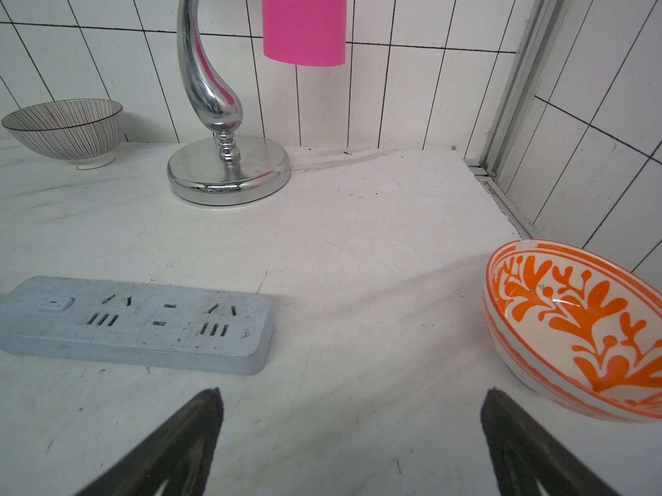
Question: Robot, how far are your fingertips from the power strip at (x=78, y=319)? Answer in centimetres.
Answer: 19.9 cm.

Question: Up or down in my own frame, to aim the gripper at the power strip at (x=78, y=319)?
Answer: Down.

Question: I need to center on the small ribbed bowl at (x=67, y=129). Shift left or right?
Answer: Left.

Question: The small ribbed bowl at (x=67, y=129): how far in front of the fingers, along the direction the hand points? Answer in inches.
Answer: 10.6 in.

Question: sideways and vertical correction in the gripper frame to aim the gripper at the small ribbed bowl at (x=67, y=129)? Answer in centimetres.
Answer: Left: 32.5 cm, up: 5.8 cm.

